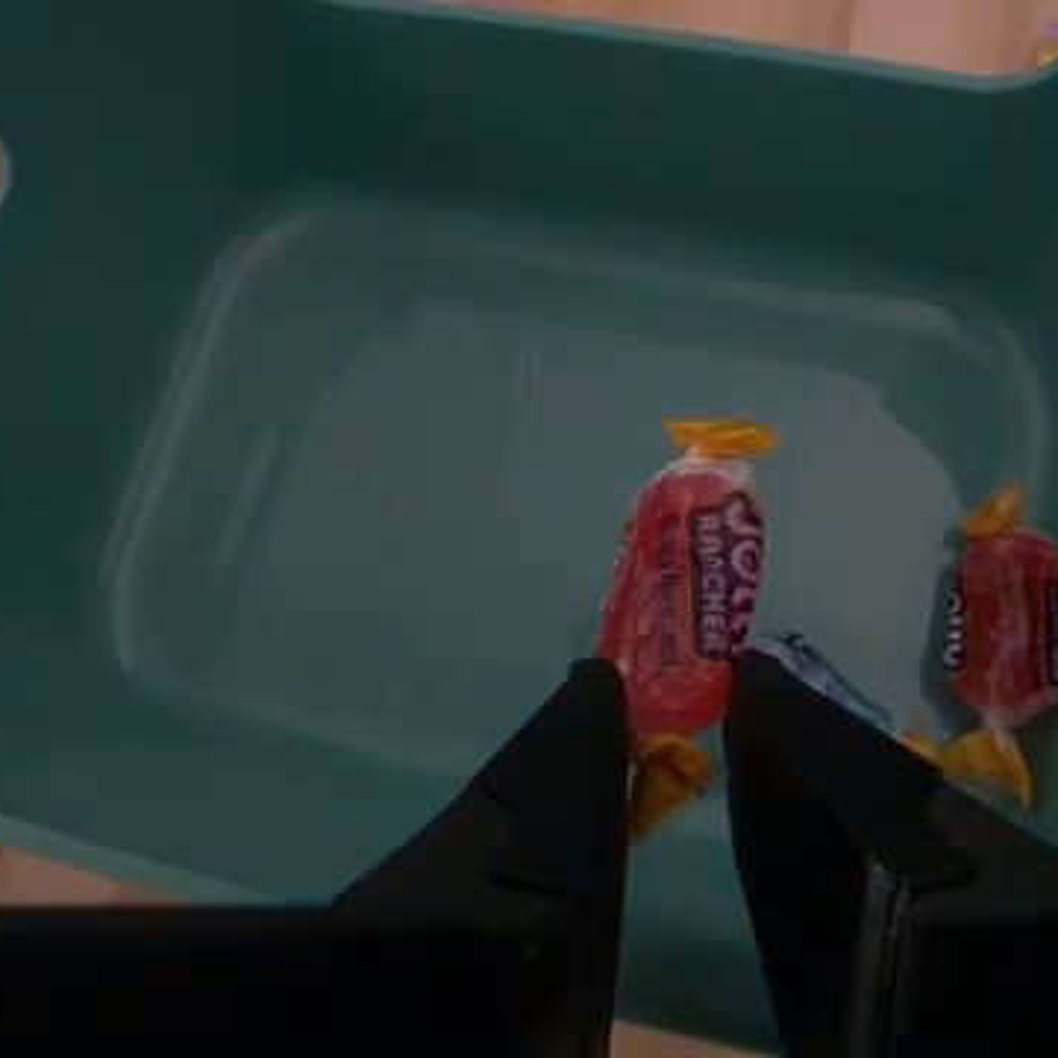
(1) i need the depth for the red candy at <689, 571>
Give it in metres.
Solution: 0.106 metres
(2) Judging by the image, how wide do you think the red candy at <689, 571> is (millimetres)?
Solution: 16 millimetres
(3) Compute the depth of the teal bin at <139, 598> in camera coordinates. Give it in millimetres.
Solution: 184 millimetres
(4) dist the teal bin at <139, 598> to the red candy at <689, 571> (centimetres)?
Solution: 12.5 centimetres
